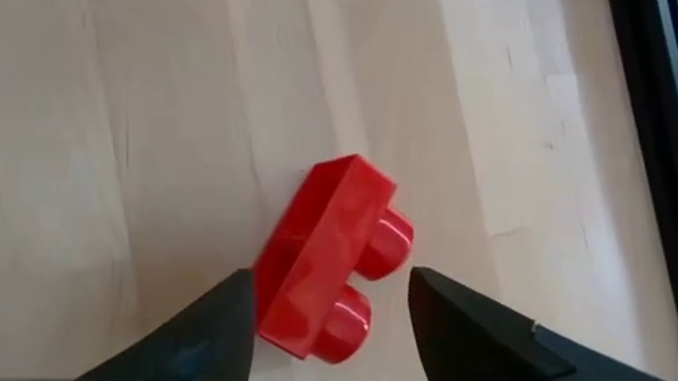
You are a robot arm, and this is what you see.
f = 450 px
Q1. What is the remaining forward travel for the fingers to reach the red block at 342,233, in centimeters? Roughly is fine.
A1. Approx. 3cm.

